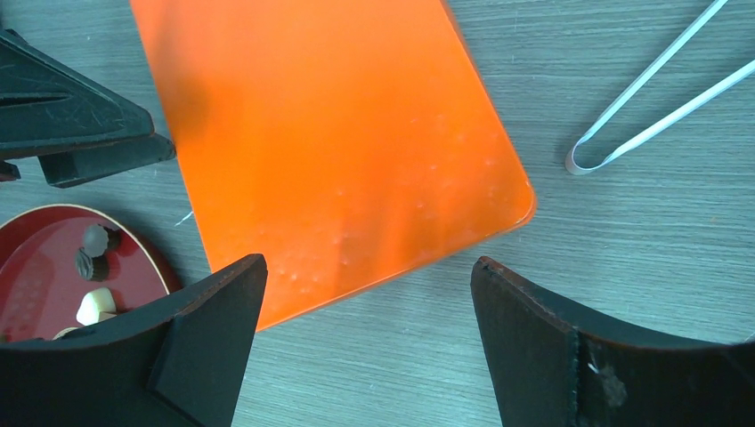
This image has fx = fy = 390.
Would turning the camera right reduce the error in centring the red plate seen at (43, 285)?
no
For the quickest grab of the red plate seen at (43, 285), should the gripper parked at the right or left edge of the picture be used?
left
